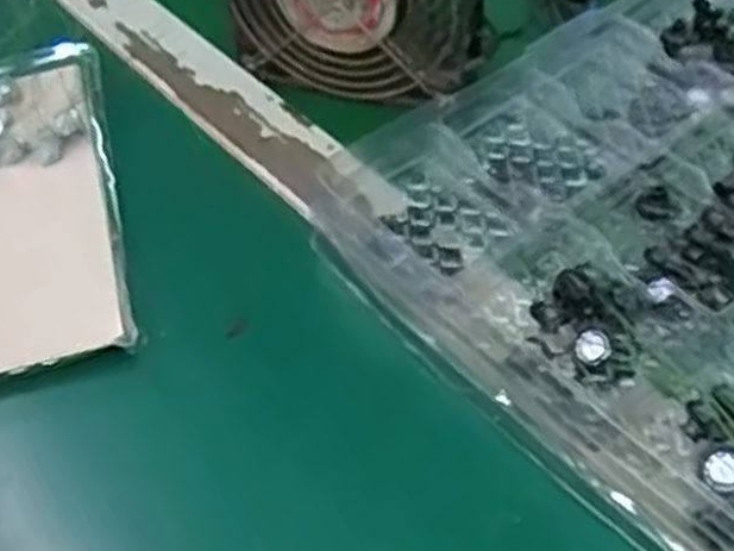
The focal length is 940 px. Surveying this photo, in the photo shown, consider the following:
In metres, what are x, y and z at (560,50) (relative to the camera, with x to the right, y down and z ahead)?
(0.091, -0.106, 0.454)

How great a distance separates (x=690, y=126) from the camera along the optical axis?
42.6 centimetres

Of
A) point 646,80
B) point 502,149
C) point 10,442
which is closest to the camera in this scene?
point 10,442

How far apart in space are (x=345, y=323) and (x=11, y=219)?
16.9 centimetres

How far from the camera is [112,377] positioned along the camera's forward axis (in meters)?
0.369

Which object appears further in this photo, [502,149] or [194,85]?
[194,85]

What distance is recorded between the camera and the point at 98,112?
45.5 cm

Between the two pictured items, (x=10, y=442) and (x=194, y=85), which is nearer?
(x=10, y=442)

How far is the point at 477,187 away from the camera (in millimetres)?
395

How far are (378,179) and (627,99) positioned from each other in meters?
0.131

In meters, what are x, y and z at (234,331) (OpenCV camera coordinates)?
(-0.053, 0.023, 0.375)

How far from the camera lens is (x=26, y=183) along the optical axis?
1.418 ft

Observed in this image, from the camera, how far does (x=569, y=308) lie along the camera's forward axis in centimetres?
34.2

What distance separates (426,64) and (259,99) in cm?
8.4

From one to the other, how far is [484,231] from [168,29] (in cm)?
22.8

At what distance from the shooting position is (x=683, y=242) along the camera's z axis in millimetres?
368

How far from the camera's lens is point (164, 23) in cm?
50.4

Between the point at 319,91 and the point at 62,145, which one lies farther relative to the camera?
the point at 319,91

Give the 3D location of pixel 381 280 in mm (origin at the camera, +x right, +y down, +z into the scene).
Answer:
(5, 2, 372)

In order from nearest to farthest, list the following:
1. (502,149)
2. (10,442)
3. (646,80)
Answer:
1. (10,442)
2. (502,149)
3. (646,80)

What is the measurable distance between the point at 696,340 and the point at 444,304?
0.299 ft

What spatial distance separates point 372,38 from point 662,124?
13.8cm

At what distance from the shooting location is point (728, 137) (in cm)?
41.8
